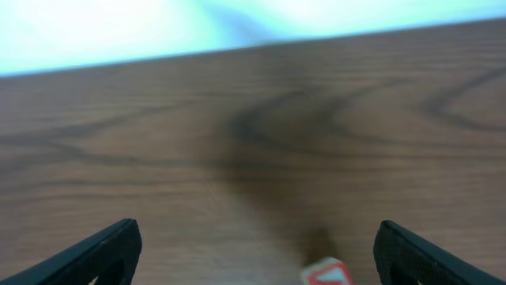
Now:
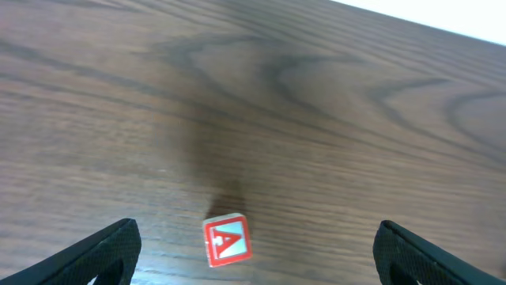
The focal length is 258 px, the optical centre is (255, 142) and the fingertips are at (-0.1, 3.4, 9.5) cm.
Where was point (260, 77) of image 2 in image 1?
[314, 124]
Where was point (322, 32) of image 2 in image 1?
[361, 65]
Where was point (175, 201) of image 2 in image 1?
[261, 259]
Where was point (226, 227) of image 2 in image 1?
[326, 276]
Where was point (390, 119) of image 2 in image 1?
[457, 125]
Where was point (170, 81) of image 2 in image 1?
[232, 152]
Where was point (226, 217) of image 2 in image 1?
[323, 265]
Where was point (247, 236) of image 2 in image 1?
[350, 281]
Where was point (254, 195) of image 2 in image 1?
[341, 237]
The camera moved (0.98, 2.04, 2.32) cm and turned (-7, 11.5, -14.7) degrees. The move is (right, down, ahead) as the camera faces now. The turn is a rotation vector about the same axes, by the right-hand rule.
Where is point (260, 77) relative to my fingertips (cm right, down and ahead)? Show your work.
In image 1: (314, 124)
Lens distortion: small
Corrected for the turn = (314, 124) rotated by (7, -11.5, 14.7) degrees = (269, 102)
Shift in y = 102 - 77 = 25 px
Pixels from centre = 102 - 142 = -40 px
Depth = (focal length * move down - pixels from centre * move ahead) / shift = (258 * 2.04 - (-40) * 2.32) / 25 = (526.32 - (-92.8)) / 25 = 619.12 / 25 = 24.8 cm
Right of the camera = (x - centre x) * depth / focal length = (260 - 255) * 24.8 / 258 = 0.5 cm
Down from the camera = (y - centre y) * depth / focal length = (77 - 142) * 24.8 / 258 = -6.2 cm
From the fingertips = (right, down, depth) - fingertips = (0.5, -6.2, 24.8) - (-0.1, 3.4, 9.5) = (0.6, -9.6, 15.3) cm
Is that point where the fingertips would close? no
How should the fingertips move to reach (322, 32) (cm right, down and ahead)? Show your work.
In image 1: (361, 65)
Lens distortion: small
Corrected for the turn = (361, 65) rotated by (7, -11.5, 14.7) degrees = (327, 59)
Shift in y = 59 - 32 = 27 px
Pixels from centre = 59 - 142 = -83 px
Depth = (focal length * move down - pixels from centre * move ahead) / shift = (258 * 2.04 - (-83) * 2.32) / 27 = (526.32 - (-192.56)) / 27 = 718.88 / 27 = 26.6 cm
Right of the camera ~ 7.1 cm
Down from the camera ~ -11.5 cm
From the fingertips = (right, down, depth) - fingertips = (7.1, -11.5, 26.6) - (-0.1, 3.4, 9.5) = (7.2, -14.9, 17.1) cm
Is that point where the fingertips would close? no
